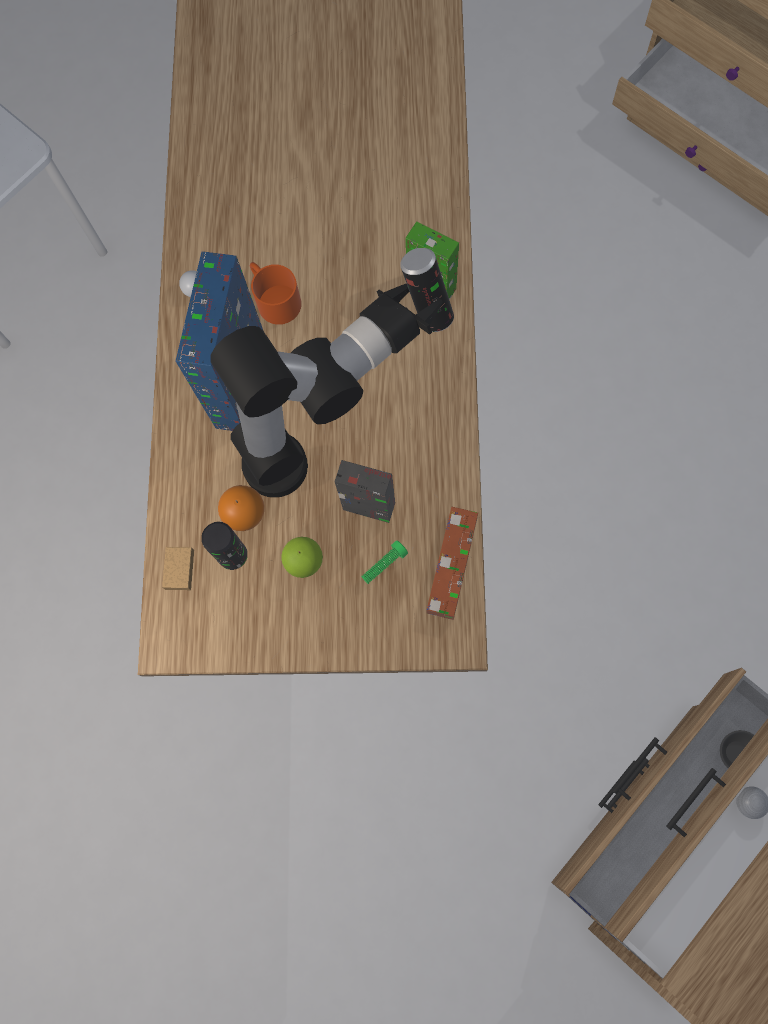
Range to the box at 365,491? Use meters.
1.53

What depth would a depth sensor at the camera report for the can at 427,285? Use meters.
1.41

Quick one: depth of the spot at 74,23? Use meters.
3.00

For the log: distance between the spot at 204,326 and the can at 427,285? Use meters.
0.35

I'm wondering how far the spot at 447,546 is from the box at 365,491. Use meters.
0.19

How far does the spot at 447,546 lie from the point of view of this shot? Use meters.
1.63

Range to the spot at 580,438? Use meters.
2.56

